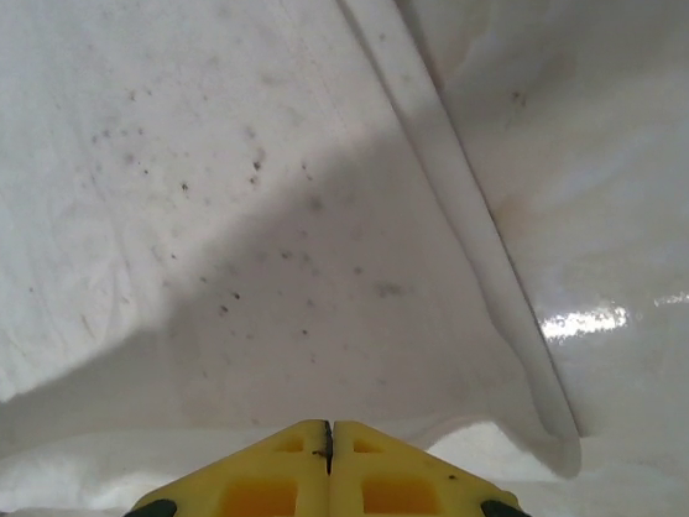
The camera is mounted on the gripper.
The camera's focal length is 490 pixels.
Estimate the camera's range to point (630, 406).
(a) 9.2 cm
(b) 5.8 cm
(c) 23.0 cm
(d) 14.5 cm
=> (d)
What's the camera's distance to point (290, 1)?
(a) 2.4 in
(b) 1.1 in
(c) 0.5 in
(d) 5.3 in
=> (d)
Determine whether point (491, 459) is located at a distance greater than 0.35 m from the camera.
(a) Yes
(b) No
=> (b)
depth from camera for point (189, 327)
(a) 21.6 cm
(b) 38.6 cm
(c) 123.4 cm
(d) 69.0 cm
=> (a)
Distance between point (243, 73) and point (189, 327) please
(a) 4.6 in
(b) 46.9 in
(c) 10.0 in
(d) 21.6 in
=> (a)
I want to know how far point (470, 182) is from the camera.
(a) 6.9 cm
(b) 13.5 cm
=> (b)
